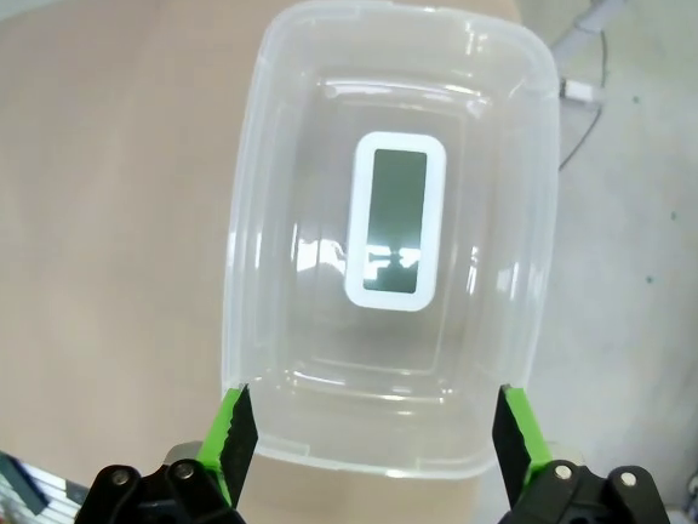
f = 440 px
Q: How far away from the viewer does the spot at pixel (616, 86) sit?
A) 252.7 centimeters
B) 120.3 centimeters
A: B)
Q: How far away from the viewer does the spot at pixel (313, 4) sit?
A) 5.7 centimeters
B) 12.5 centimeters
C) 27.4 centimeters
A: C)
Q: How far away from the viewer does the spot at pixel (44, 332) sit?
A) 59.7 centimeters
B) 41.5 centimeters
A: B)
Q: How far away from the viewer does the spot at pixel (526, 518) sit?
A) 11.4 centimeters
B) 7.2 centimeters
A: B)
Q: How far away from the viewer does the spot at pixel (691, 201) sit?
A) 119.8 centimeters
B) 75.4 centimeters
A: A)
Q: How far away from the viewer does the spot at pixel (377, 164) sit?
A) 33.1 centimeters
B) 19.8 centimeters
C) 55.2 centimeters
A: A)
